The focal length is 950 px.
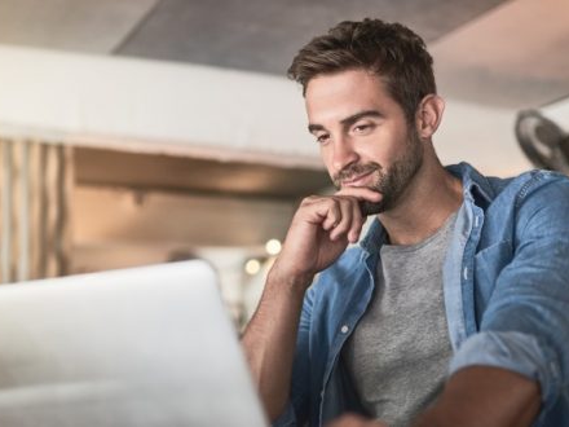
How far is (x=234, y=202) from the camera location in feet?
27.2

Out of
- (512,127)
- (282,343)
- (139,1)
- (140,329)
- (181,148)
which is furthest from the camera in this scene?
(512,127)

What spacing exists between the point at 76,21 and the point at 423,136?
112 inches

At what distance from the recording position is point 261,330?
1.55m

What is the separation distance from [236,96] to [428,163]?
3417 mm

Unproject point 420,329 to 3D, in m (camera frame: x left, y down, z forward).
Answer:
(-0.23, 0.19, 1.60)

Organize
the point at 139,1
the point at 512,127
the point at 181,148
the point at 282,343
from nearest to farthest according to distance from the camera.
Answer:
the point at 282,343 < the point at 139,1 < the point at 181,148 < the point at 512,127

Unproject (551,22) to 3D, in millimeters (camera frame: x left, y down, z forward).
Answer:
(-1197, -859, 4374)

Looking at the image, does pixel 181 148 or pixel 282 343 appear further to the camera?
pixel 181 148

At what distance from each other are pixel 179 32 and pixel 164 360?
367 centimetres

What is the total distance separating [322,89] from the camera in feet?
5.41

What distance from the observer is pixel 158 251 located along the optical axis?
26.8ft

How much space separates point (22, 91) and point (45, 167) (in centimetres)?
40

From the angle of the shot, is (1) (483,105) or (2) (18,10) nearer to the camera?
(2) (18,10)

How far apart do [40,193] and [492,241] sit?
11.5 feet

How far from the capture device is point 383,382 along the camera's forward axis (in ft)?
5.27

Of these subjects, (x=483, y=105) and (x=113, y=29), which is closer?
(x=113, y=29)

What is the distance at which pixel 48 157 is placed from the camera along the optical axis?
4687mm

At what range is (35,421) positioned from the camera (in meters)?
1.06

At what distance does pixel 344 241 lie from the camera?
5.31 ft

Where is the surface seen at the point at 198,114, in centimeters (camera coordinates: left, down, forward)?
(45, -52, 495)

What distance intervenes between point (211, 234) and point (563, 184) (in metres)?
6.82

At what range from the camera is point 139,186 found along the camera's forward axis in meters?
7.59
